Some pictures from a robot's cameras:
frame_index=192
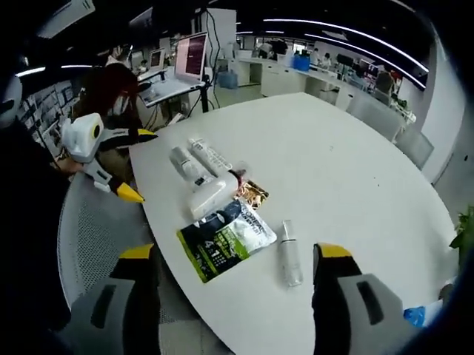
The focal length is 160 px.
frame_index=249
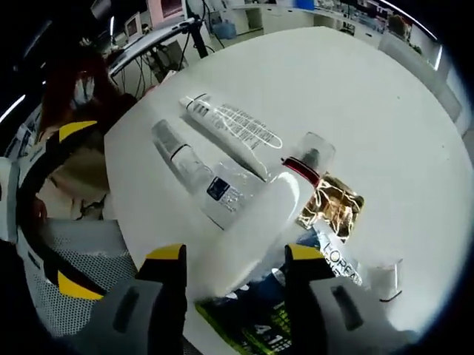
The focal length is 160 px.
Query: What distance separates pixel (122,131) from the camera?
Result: 27.3 cm
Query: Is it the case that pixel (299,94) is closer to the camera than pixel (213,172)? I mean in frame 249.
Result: no
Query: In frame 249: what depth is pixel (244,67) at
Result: 27.3 cm
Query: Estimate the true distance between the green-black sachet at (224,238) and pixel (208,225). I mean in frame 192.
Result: 4.2 cm
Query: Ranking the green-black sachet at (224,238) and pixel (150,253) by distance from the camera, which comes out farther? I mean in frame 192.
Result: the green-black sachet at (224,238)
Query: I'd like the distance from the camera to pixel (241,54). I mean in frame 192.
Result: 275.4 cm
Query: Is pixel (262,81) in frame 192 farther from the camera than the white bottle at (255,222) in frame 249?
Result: yes
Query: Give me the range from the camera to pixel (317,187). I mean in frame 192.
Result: 35.7 cm
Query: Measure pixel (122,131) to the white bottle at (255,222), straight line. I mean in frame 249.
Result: 34.2 cm
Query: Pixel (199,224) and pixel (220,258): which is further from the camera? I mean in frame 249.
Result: pixel (199,224)
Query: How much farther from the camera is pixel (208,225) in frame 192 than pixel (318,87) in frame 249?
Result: 8.0 cm
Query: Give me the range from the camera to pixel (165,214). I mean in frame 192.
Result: 30.7 cm
